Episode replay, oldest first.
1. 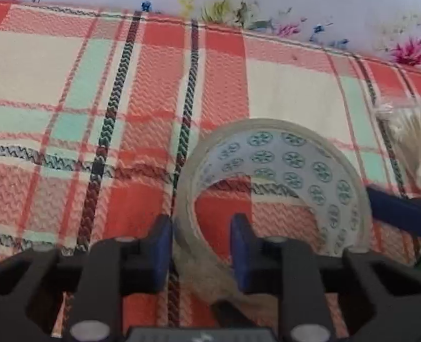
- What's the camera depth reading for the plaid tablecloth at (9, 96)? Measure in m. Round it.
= 0.20
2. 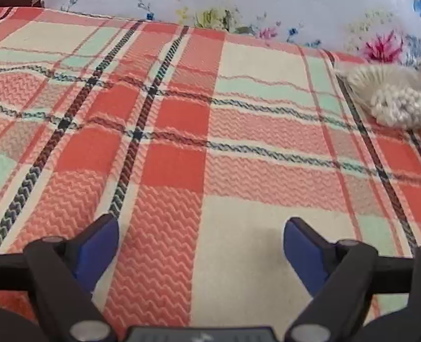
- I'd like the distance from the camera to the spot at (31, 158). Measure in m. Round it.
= 0.18
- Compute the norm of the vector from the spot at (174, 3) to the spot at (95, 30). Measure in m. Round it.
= 0.10
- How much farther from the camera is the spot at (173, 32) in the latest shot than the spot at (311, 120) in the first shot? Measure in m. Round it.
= 0.10
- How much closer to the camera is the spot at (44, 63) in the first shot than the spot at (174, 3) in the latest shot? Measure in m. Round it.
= 0.15
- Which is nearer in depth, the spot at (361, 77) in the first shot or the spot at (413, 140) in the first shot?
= spot at (413, 140) in the first shot
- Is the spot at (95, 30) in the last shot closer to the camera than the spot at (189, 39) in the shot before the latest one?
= no
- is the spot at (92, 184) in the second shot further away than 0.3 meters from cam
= no
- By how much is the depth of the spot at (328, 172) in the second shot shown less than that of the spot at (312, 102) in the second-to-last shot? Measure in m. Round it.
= 0.05
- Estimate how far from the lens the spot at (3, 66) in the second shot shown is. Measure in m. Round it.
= 0.24
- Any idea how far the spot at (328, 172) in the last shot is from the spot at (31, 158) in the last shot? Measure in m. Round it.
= 0.16
